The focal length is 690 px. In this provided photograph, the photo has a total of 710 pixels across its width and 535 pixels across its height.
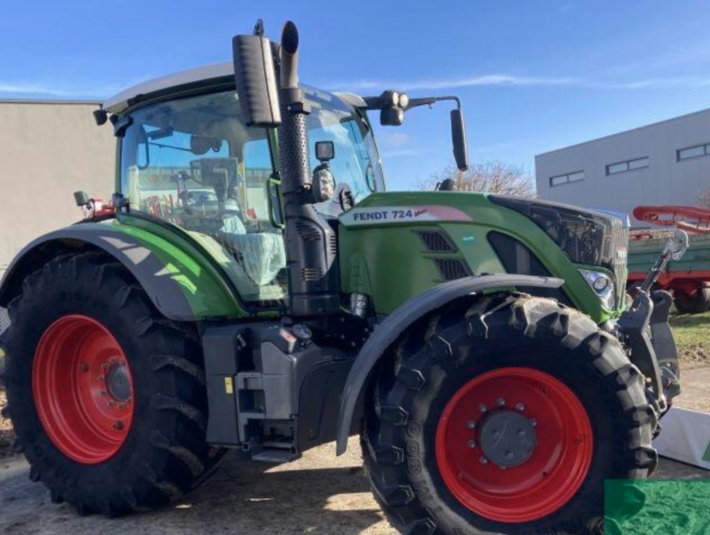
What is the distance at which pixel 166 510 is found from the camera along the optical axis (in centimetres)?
392

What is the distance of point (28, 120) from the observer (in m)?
18.8

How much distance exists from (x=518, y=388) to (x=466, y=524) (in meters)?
0.65

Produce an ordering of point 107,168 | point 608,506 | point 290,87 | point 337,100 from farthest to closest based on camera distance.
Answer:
point 107,168
point 337,100
point 290,87
point 608,506

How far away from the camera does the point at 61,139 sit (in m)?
19.3

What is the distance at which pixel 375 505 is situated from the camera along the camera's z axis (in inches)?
154

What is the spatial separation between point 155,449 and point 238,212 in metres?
1.39

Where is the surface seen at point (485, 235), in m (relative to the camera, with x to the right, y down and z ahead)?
(0.67, -0.17, 3.59)

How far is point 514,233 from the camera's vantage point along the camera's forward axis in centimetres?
355

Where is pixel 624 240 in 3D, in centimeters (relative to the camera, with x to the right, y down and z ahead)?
(148, -15, 381)

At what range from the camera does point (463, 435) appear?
321 centimetres

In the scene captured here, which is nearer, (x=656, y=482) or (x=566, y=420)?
(x=566, y=420)

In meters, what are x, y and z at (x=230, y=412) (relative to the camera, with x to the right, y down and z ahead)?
(-0.65, 0.76, 3.60)

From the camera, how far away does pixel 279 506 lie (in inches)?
156

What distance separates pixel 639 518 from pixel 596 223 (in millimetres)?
1482

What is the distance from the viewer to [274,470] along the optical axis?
4707 millimetres

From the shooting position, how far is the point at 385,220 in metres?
3.76

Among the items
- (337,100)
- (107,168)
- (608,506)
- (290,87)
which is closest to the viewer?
(608,506)

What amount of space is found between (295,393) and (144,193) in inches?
67.4

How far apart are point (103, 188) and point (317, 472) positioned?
17246 millimetres

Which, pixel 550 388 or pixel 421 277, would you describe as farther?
pixel 421 277

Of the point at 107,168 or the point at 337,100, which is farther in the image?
the point at 107,168

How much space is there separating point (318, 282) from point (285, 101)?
0.97m
